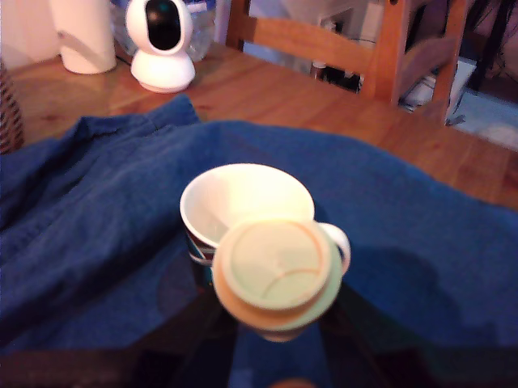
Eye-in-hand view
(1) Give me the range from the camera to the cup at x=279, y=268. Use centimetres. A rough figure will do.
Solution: 9
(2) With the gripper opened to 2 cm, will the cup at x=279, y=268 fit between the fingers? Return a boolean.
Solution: False
